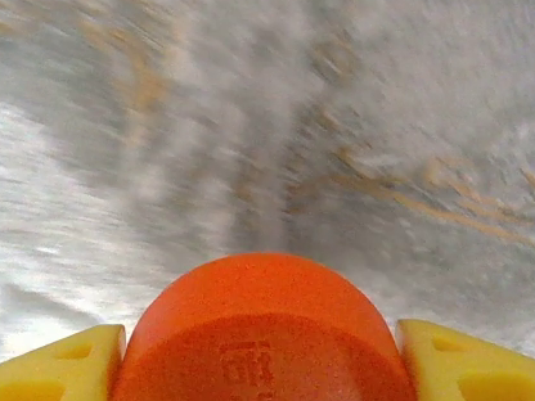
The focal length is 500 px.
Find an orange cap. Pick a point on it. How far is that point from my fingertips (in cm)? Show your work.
Where the fingertips would meet: at (258, 351), depth ≈ 9.3 cm
Orange cap: at (260, 365), depth ≈ 7.3 cm
Forward = object depth - fingertip depth = 7.3 - 9.3 = -2.0 cm
Right of the fingertips ≈ 0.0 cm
Down from the fingertips ≈ -0.5 cm
Straight-line distance = √(forward² + right² + down²) = √((-2.0)² + 0.0² + (-0.5)²) = 2.1 cm
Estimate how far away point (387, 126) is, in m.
0.126
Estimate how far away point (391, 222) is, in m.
0.131
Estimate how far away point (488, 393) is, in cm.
6.5
